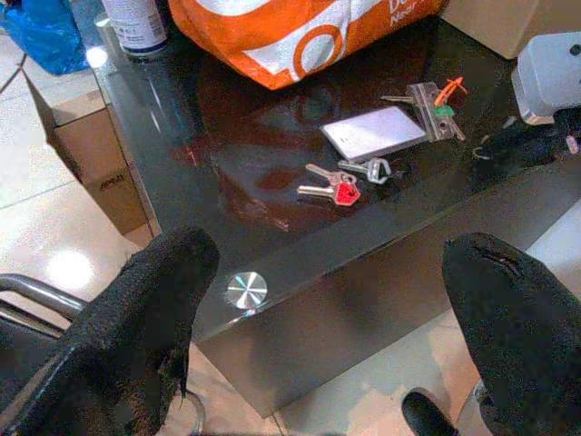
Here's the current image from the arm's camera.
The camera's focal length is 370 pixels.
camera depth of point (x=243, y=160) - 0.332 m
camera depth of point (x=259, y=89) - 0.386 m
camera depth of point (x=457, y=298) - 0.093 m
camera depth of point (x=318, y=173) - 0.313 m
